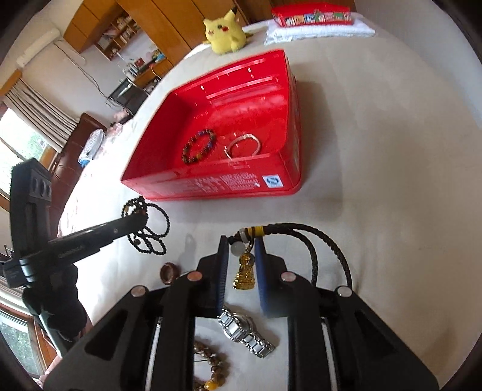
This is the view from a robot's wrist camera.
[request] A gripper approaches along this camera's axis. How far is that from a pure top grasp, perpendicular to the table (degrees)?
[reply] 37
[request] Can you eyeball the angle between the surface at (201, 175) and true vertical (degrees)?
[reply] 1
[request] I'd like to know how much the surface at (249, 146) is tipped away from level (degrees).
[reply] 1
